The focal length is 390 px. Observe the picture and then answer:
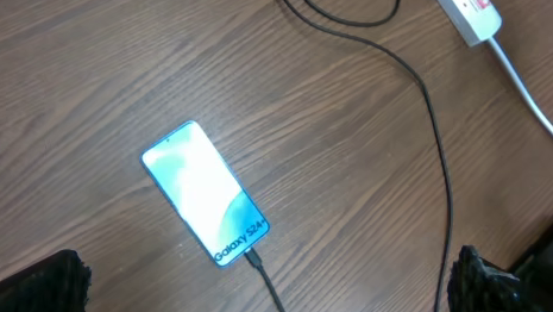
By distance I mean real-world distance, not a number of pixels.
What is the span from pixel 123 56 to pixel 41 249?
227 millimetres

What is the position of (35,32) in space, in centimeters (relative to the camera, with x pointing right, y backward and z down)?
(-27.2, -42.2, -13.8)

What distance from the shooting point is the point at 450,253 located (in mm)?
528

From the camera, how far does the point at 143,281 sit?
42.4 cm

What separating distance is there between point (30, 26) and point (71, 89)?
8.6 centimetres

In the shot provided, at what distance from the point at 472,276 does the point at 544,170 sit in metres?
0.616

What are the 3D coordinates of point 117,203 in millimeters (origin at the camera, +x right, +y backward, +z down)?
(-175, -425, 51)

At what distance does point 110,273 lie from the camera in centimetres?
41.6

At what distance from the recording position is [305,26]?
0.510 m

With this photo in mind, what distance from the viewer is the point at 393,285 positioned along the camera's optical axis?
0.501 m

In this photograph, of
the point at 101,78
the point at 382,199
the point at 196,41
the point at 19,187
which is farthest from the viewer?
the point at 382,199

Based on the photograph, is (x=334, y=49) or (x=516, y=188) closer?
(x=334, y=49)

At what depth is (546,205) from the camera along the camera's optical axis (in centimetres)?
58.2

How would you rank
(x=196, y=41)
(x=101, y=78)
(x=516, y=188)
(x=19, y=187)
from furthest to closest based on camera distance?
(x=516, y=188), (x=196, y=41), (x=101, y=78), (x=19, y=187)

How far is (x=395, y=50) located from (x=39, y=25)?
1.485 feet

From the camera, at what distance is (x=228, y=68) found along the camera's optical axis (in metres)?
0.476

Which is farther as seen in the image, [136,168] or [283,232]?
[283,232]

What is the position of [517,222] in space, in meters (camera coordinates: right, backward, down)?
(0.350, -0.564, 0.095)

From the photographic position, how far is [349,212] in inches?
19.53

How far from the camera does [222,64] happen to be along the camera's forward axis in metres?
0.474

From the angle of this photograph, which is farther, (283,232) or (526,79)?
(526,79)

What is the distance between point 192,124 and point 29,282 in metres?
0.380

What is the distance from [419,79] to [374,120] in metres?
0.098
